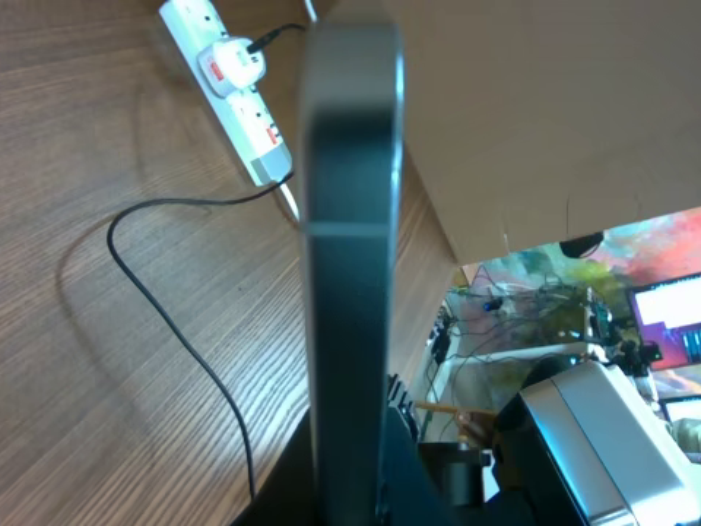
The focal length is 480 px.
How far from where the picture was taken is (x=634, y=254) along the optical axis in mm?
2255

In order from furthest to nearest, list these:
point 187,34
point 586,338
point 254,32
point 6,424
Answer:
point 586,338, point 254,32, point 187,34, point 6,424

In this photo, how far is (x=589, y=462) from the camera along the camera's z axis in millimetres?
114

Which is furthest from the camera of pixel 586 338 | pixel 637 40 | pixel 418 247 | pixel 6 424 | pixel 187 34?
pixel 586 338

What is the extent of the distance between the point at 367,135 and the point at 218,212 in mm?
457

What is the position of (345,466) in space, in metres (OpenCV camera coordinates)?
(-0.001, 0.027, 0.062)

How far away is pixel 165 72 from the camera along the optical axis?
1.508 ft

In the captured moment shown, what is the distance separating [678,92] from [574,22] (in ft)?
0.592

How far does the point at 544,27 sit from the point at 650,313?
2.057m

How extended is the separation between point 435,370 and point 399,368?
2131mm

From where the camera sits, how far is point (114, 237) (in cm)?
38.3

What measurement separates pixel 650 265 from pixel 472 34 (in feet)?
6.529

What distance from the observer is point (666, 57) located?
2.153 feet

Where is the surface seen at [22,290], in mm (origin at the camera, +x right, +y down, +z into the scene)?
(-223, 18, 321)

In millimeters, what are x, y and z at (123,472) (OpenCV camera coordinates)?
(-169, 156, 350)

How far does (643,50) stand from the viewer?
2.174 feet

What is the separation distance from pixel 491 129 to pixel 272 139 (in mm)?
435

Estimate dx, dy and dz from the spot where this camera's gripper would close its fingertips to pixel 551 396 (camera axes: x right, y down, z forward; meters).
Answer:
(0.054, 0.001, 0.029)

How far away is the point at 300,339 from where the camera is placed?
1.764ft

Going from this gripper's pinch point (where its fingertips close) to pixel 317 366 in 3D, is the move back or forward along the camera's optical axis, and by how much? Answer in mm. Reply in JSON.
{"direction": "back", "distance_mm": 40}

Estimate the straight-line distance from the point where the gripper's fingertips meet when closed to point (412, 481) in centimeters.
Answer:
3.3

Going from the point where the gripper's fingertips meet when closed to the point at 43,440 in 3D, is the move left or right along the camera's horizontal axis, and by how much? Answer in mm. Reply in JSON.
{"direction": "left", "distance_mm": 204}

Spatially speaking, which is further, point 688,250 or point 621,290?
point 621,290

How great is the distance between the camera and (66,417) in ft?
1.072

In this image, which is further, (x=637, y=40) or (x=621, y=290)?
(x=621, y=290)

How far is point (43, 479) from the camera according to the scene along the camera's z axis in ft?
1.008

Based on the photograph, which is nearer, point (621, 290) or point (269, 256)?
point (269, 256)
